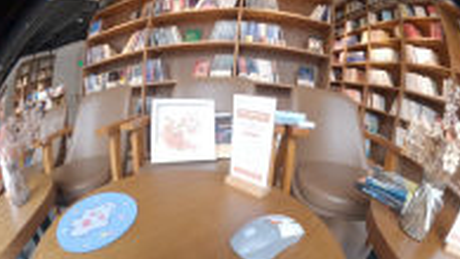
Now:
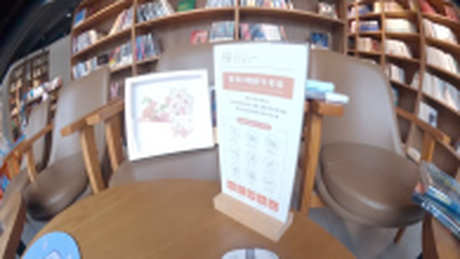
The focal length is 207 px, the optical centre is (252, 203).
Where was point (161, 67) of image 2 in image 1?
[177, 93]
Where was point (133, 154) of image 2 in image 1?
[155, 158]
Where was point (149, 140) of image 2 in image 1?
[168, 149]
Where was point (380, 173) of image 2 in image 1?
[343, 180]
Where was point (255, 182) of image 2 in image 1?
[250, 165]
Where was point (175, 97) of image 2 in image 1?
[189, 119]
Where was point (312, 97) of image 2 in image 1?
[288, 124]
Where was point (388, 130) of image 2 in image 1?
[355, 151]
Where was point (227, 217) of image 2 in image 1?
[233, 187]
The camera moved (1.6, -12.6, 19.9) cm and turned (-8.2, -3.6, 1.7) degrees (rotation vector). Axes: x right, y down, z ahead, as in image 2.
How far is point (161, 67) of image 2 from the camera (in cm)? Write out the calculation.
Match in image 1: (177, 93)
Lens distortion: too large to triangulate
Depth by eye ≈ 65.1 cm
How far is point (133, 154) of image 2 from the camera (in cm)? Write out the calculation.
Match in image 1: (155, 158)
Lens distortion: too large to triangulate
Depth by eye ≈ 56.4 cm
